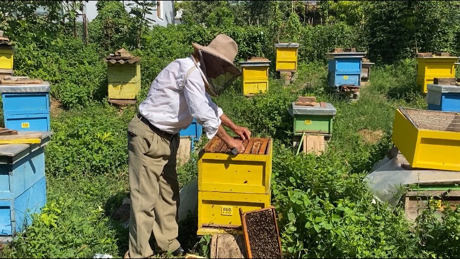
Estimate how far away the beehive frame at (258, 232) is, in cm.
275.0
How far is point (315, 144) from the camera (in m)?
5.566
